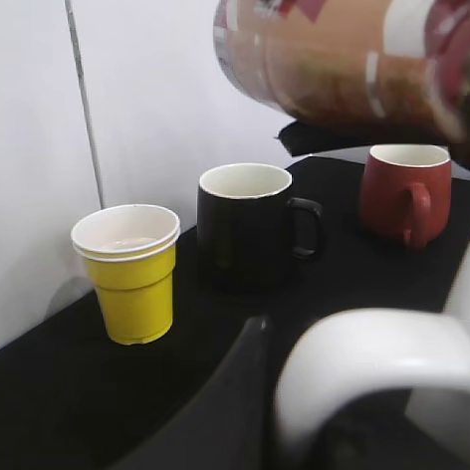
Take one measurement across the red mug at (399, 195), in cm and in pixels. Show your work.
Actual size: about 8.9 cm
Edge pixels: (362, 194), (450, 197)
Size in pixels = sqrt((450 - 362)^2 + (197 - 194)^2) = 88 px
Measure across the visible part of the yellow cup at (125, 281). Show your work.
Actual size: about 10.4 cm
Edge pixels: (125, 205), (125, 344)
Size in pixels = 344 - 205 = 139 px
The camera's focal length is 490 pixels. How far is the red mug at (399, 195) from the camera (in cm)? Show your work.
Depth = focal length * actual size / size in pixels = 490 * 8.9 / 88 = 49.6 cm
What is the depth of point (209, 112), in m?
0.52
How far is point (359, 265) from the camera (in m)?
0.46
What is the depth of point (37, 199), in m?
0.36
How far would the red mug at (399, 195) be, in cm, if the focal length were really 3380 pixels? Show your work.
Depth = focal length * actual size / size in pixels = 3380 * 8.9 / 88 = 341.8 cm
